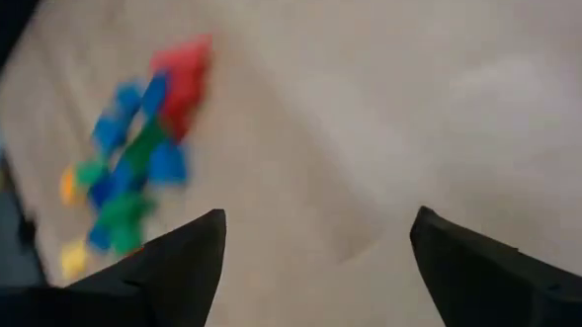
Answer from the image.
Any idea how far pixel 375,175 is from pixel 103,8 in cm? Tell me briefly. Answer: The real-world distance between pixel 375,175 and pixel 103,8 is approximately 41.6 centimetres.
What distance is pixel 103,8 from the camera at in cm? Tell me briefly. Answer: Pixel 103,8 sits 41.8 centimetres from the camera.
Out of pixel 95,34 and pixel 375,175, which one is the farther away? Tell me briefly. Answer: Given pixel 95,34 and pixel 375,175, the farther one from the lens is pixel 95,34.
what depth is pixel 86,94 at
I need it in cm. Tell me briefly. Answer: In this image, the depth of pixel 86,94 is roughly 42.3 centimetres.
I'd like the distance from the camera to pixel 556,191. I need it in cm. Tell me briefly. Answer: Pixel 556,191 appears at a camera distance of 18.8 centimetres.
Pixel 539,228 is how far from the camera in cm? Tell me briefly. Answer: The distance from the camera to pixel 539,228 is 19.1 centimetres.
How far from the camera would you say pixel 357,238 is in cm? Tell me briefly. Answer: The distance from the camera to pixel 357,238 is 24.2 centimetres.
